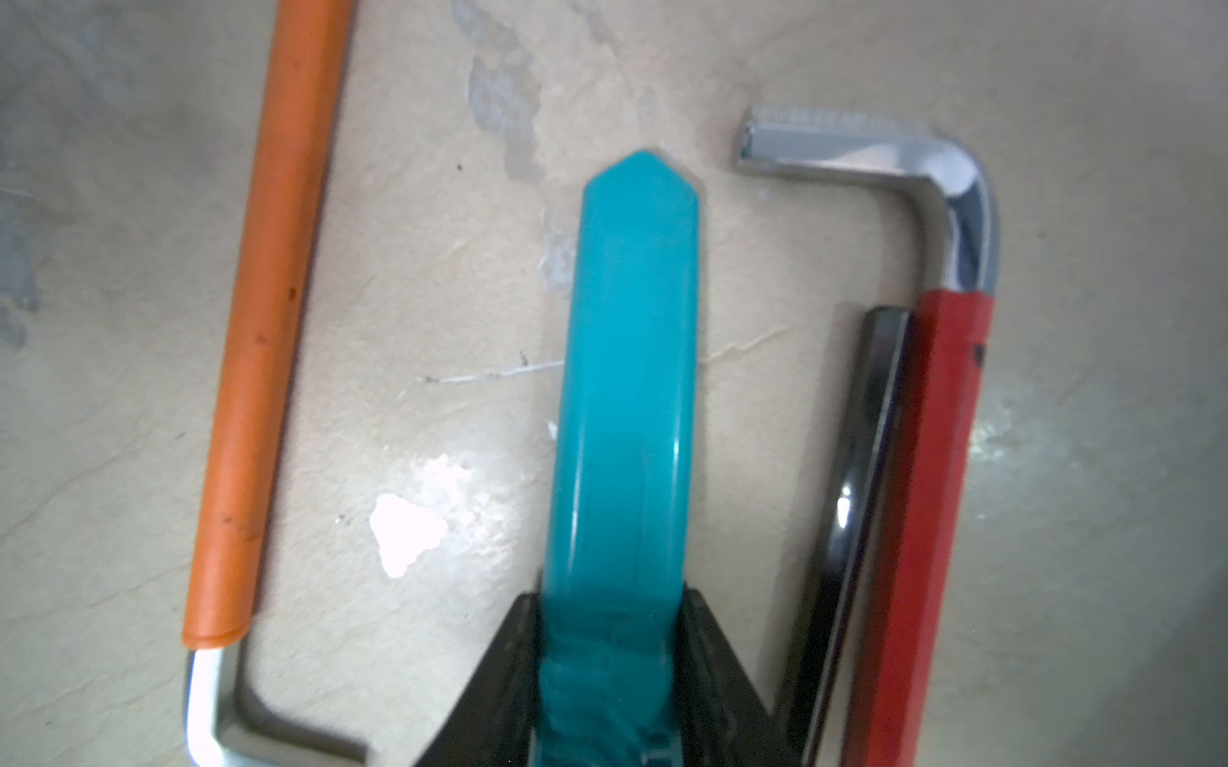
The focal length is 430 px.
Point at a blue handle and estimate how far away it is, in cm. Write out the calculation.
Position in the image: (616, 547)
Endpoints: (557, 456), (690, 463)
Apparent span = √((690 − 557)² + (463 − 456)²) = 133 px
Actual span ≈ 2.6 cm
Depth = focal length × actual span / apparent span = 430 × 2.6 / 133 = 8.4 cm
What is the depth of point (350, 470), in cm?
9.9
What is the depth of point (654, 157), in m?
0.087
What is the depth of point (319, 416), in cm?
9.9
